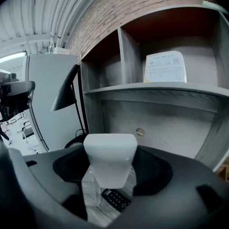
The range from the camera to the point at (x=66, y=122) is 622 mm.
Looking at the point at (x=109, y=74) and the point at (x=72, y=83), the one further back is the point at (x=109, y=74).
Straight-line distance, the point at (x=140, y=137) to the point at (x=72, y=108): 697 mm.
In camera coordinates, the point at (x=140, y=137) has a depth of 351 mm.
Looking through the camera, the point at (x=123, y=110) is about 390 mm away.
